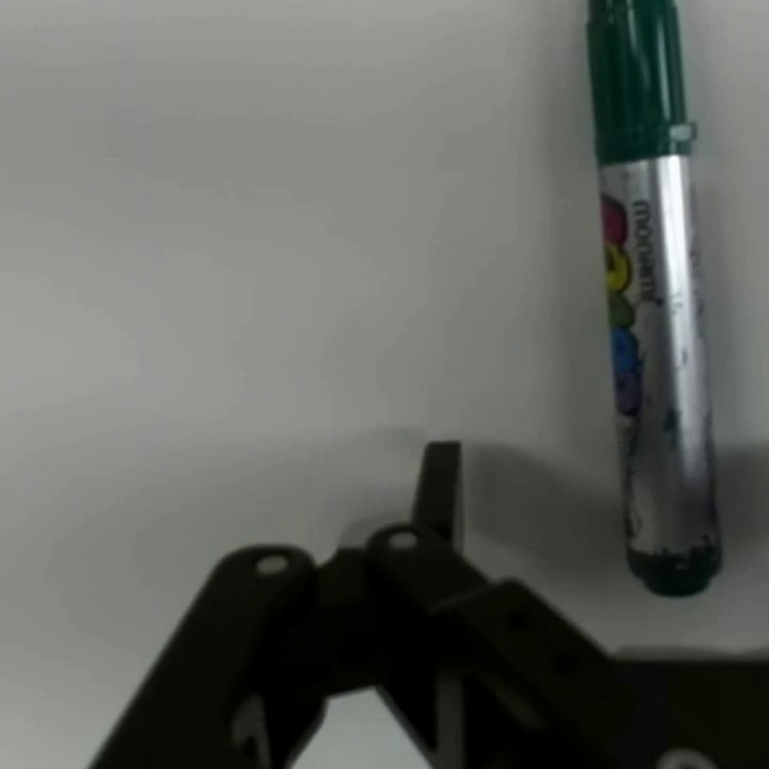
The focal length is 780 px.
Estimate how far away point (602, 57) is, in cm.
13.9
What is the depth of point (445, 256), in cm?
16.1
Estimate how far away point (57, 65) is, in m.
0.157
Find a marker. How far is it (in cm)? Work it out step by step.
Position in the image: (662, 322)
Opposite edges: (607, 300), (703, 293)
Size in the image = √((703 − 607)² + (300 − 293)²) = 96 px
Real size ≈ 1.8 cm
Depth = focal length × real size ÷ size in the image = 780 × 1.8 ÷ 96 = 14.6 cm
